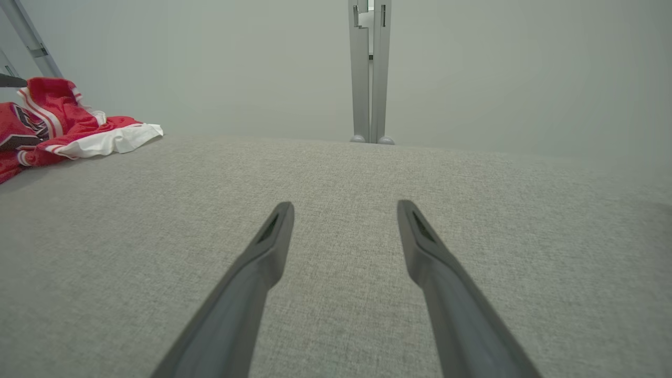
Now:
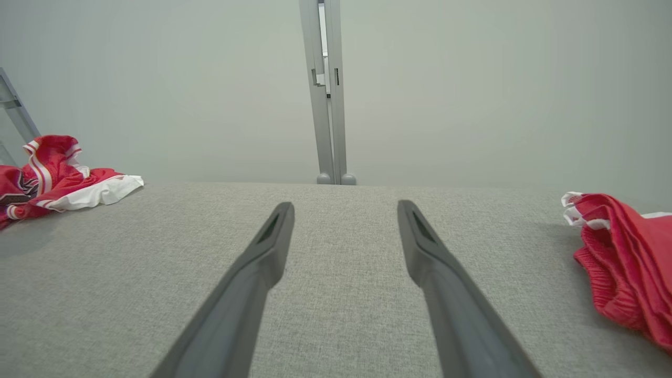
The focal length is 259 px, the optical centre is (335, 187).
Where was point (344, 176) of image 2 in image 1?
[381, 139]
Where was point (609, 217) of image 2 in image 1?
out of view
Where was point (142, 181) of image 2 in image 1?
[161, 131]
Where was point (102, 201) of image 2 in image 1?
[115, 149]
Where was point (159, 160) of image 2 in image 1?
[184, 115]
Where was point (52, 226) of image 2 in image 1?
[61, 173]
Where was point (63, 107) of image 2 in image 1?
[87, 55]
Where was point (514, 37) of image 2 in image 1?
out of view
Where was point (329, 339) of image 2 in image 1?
[390, 347]
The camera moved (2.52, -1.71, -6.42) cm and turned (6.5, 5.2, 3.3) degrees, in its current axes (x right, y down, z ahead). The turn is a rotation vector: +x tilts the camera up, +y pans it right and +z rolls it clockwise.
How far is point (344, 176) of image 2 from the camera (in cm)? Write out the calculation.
Same point in image 1: (381, 139)
Lens distortion: small
Corrected for the turn = (381, 139) rotated by (-6.5, -5.2, -3.3) degrees = (355, 167)
Parallax in x = 355 - 344 = 11 px
Pixels from centre = 355 - 335 = 20 px
Depth = (focal length × move right - pixels from centre × move ahead) / parallax = (259 × 2.52 - 20 × (-6.42)) / 11 = (652.68 - (-128.4)) / 11 = 781.08 / 11 = 71.0 cm
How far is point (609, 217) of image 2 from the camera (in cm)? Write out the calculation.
Same point in image 1: out of view, so can't triangulate
Estimated depth ≈ 20.2 cm
